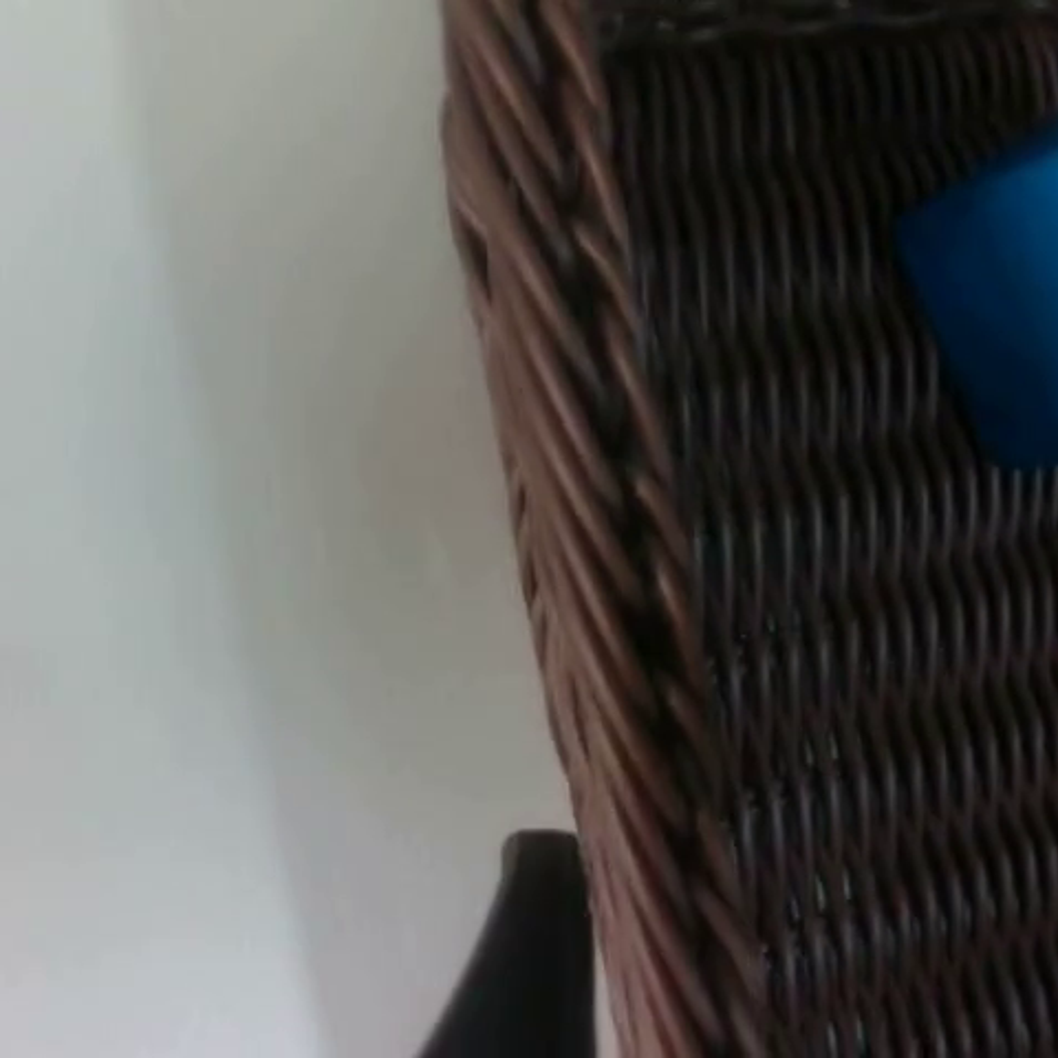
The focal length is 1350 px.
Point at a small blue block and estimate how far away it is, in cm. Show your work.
Position in the image: (1032, 258)
Endpoints: (1027, 142), (1027, 468)
Size in the image = 468 − 142 = 326 px
Physical size ≈ 5.6 cm
Depth = focal length × physical size / size in the image = 1350 × 5.6 / 326 = 23.2 cm
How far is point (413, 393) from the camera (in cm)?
22.5
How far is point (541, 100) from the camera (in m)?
0.164
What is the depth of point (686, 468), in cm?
23.3
